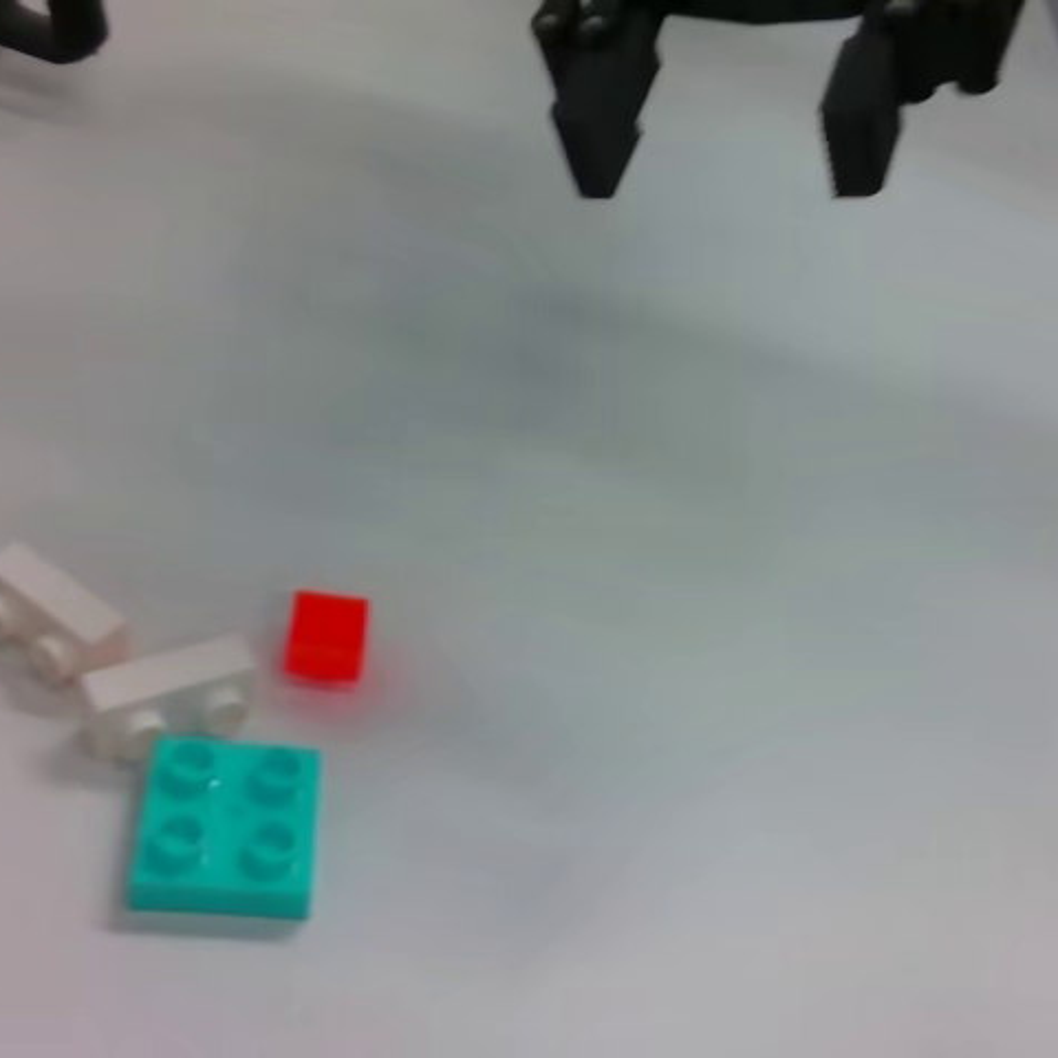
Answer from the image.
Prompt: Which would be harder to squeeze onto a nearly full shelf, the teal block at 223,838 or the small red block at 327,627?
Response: the teal block

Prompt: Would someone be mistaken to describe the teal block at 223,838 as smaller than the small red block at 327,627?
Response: yes

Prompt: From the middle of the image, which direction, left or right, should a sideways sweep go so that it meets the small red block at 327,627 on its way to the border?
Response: left

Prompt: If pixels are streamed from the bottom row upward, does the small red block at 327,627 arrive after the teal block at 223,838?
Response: yes

